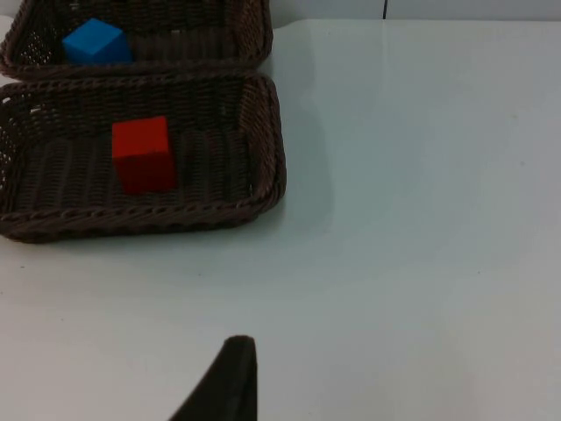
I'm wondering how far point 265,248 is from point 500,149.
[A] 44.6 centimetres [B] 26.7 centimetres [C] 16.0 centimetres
B

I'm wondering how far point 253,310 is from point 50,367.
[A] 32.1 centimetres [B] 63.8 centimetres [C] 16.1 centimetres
C

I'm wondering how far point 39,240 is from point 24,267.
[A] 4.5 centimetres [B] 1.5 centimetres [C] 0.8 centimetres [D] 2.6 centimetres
D

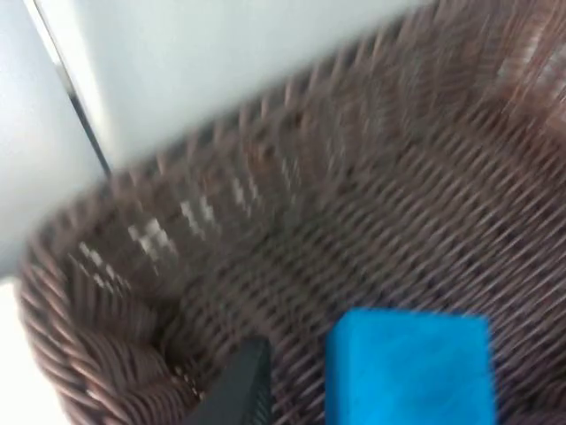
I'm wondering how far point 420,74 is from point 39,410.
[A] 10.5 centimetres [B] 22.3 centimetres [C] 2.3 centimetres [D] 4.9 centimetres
B

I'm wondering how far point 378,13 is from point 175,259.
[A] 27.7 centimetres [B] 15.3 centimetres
B

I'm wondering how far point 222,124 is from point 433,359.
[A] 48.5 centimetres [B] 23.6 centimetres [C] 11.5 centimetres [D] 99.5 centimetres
C

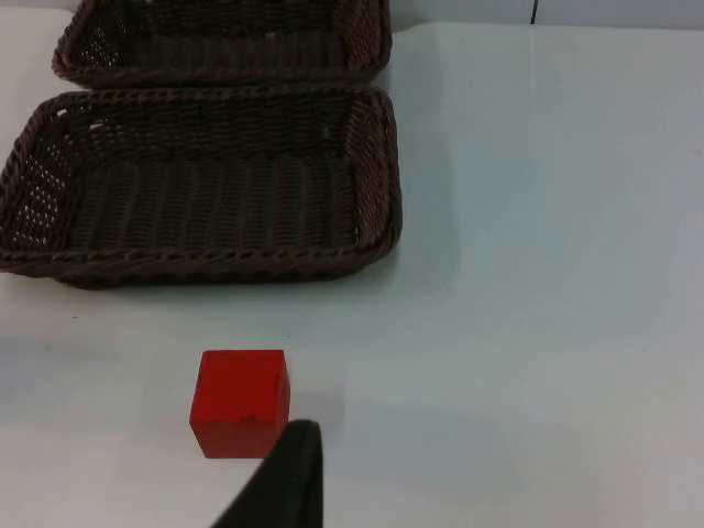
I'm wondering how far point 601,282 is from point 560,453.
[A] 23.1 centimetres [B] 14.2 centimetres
B

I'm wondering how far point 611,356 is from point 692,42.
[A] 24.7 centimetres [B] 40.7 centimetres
B

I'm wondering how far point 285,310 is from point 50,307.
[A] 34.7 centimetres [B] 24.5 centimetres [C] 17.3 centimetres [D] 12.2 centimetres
C

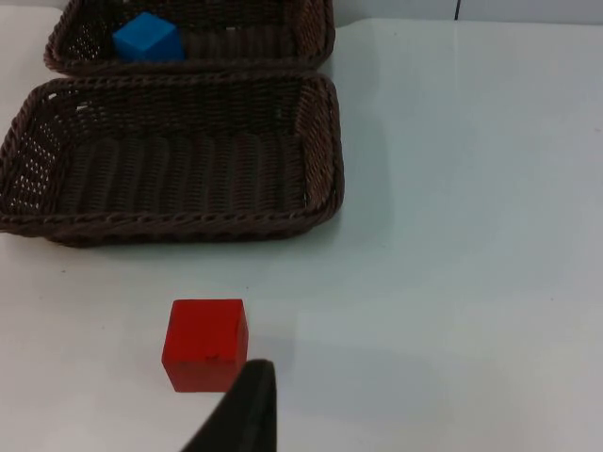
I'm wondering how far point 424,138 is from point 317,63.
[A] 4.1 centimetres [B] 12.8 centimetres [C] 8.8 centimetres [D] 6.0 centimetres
B

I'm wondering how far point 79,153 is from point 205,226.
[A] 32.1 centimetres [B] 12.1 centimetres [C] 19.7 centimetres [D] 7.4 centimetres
C

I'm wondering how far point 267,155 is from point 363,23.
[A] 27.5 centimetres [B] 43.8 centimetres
A

